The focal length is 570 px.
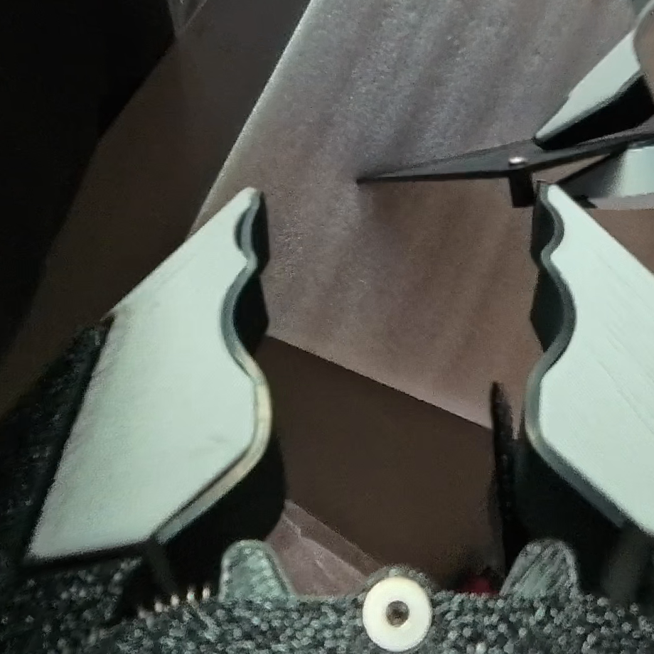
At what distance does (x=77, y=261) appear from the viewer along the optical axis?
0.224m

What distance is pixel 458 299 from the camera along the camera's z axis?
0.889 ft

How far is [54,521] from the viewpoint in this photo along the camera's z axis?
7.2cm

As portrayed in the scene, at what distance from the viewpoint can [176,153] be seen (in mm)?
227

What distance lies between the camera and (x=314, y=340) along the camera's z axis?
0.253 metres

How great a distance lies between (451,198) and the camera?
262 mm

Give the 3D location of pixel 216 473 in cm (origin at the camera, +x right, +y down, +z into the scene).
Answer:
(-1.2, 1.6, 7.4)

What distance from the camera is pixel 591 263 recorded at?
0.097 meters

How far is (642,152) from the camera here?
12.9cm

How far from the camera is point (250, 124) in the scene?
0.231 meters
